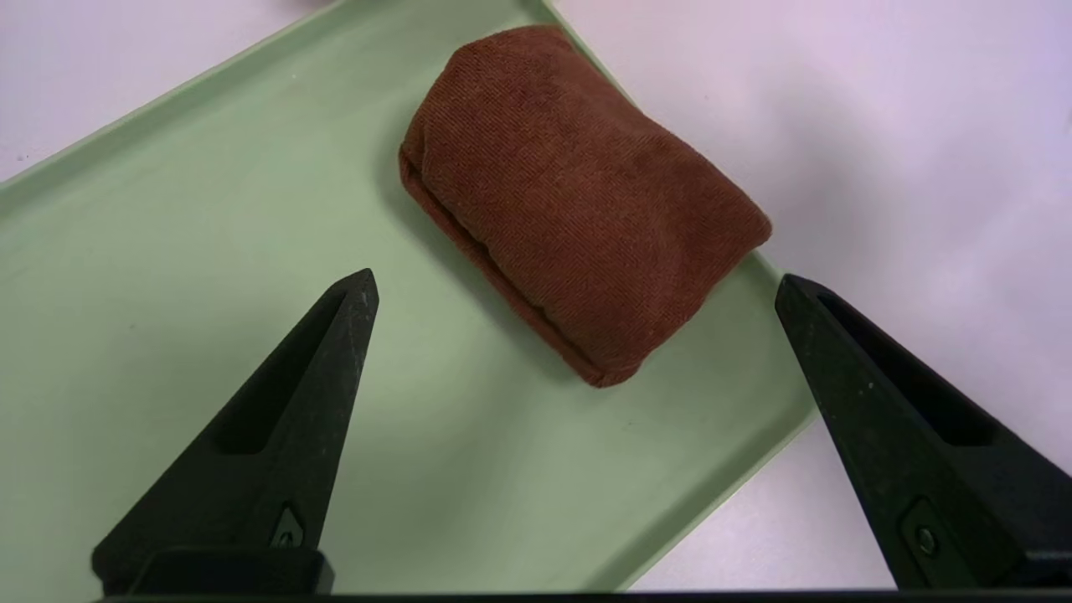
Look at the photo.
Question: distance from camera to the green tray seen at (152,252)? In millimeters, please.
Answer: 220 millimeters.

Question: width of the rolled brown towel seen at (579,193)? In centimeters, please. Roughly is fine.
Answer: 8 centimeters.

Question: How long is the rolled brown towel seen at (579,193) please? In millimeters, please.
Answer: 120 millimeters.

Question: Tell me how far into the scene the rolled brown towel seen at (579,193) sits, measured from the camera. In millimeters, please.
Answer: 178 millimeters.

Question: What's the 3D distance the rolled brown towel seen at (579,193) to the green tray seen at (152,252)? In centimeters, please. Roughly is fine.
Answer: 18 centimeters.

